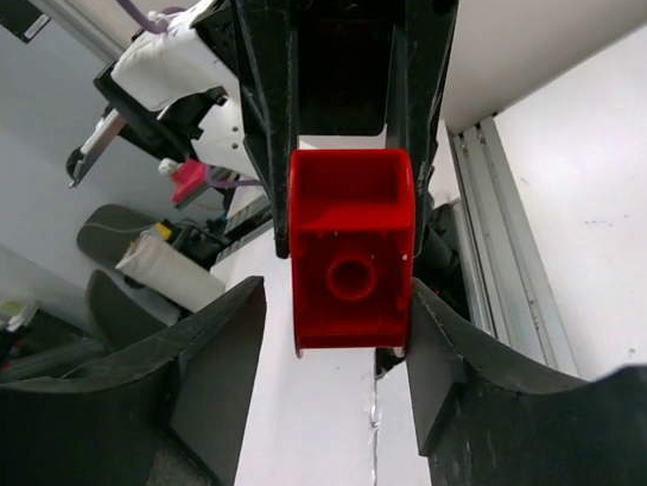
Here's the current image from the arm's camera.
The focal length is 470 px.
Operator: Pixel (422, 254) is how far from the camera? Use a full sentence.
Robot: The depth of pixel (422, 254) is 20.4 inches.
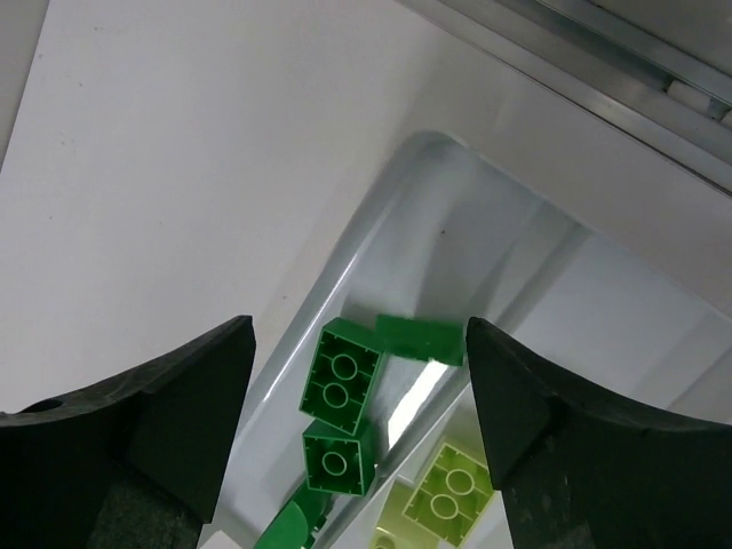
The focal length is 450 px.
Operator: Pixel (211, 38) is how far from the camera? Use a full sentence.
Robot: The depth of pixel (211, 38) is 8.9 inches.
